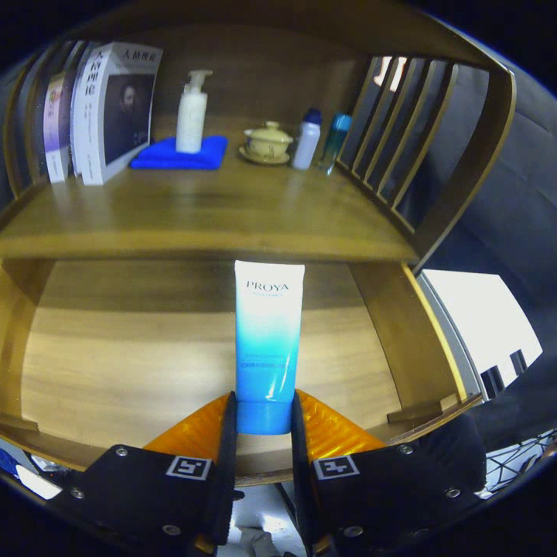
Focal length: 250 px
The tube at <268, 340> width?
about 3.2 centimeters
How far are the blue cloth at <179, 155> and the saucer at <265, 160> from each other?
about 13.8 centimeters
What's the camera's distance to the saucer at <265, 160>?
about 36.1 centimeters
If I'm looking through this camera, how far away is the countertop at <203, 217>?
about 25.1 centimeters
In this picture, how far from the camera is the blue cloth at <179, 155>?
about 31.4 centimeters
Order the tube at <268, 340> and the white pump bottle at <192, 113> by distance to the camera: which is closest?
the tube
